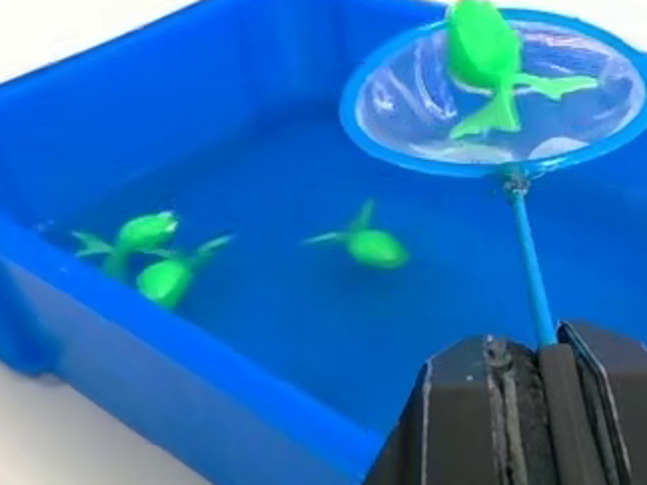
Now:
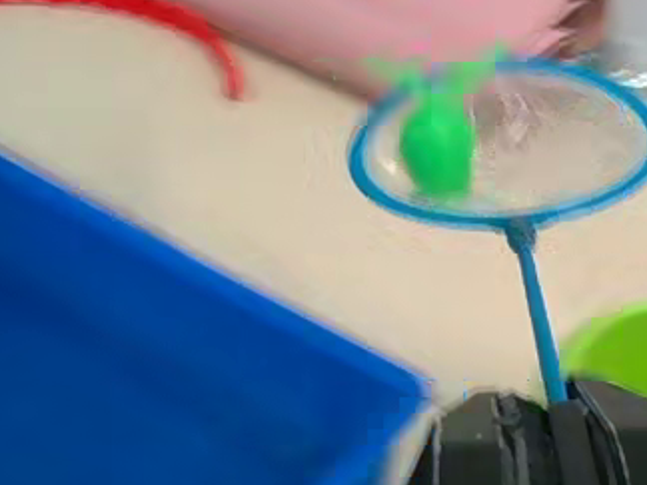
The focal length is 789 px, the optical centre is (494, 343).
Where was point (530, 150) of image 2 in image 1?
out of view
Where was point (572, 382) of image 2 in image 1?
on the gripper
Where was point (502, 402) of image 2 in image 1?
on the gripper
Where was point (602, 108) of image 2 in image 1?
moved
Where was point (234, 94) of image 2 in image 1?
out of view
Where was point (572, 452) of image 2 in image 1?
on the gripper
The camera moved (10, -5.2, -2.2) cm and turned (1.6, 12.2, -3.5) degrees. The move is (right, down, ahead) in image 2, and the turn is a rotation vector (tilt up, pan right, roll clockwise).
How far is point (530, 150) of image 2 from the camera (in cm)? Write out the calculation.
Same point in image 1: out of view, so can't triangulate
Depth ≈ 19.4 cm
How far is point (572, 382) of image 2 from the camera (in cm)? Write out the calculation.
Same point in image 1: it moves with the camera, so can't triangulate
Depth ≈ 8.7 cm
